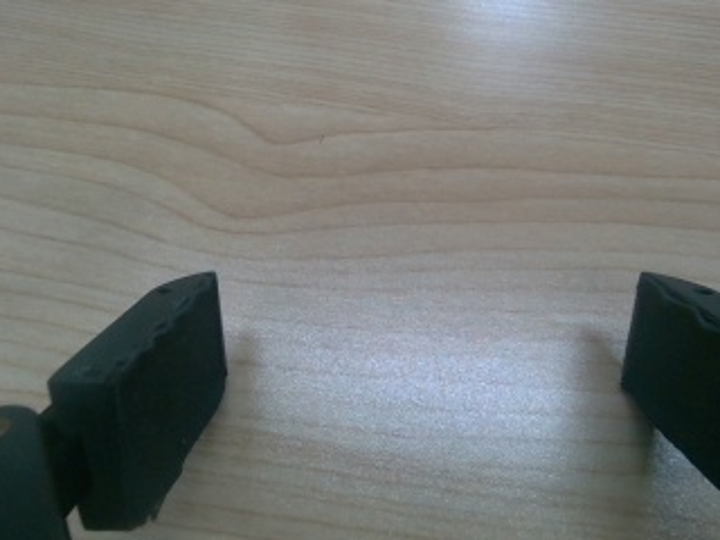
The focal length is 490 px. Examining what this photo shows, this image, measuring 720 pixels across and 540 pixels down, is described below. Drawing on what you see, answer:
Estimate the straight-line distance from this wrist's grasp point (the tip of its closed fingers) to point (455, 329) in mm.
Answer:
11

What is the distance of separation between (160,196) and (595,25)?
0.14 meters

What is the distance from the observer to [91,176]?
13.1 cm

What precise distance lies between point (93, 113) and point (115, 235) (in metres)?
0.04

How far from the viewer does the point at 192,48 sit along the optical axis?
0.15 metres

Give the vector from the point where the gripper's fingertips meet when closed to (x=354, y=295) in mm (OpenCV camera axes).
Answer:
(-15, 0, 1)

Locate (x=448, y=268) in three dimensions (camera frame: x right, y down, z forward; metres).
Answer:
(0.021, 0.000, 0.116)

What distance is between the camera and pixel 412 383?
0.339 feet

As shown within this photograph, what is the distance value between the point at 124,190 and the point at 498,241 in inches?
3.78

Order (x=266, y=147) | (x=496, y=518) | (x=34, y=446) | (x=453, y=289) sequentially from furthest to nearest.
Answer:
1. (x=266, y=147)
2. (x=453, y=289)
3. (x=496, y=518)
4. (x=34, y=446)

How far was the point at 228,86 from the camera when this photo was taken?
145 millimetres

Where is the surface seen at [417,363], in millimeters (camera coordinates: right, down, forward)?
(13, 20, 105)

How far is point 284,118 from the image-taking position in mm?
138

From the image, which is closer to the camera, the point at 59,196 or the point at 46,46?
the point at 59,196

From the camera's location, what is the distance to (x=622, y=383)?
0.10 metres

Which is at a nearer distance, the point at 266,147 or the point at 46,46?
the point at 266,147

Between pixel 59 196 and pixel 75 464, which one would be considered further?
pixel 59 196

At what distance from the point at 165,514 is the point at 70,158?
95mm

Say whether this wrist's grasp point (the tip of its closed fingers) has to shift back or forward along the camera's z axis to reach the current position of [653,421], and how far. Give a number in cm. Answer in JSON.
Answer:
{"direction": "back", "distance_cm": 1.8}

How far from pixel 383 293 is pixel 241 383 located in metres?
0.04

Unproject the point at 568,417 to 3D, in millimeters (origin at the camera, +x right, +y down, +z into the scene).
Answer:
(43, 31, 99)

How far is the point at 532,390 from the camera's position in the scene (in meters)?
0.10

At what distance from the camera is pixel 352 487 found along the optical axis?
94mm

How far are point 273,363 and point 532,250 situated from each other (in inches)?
2.61

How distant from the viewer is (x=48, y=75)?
150 mm

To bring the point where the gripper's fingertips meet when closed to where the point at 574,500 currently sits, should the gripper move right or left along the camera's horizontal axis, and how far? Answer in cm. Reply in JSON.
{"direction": "right", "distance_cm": 2.7}

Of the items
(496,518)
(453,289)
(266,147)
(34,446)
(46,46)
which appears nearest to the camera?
(34,446)
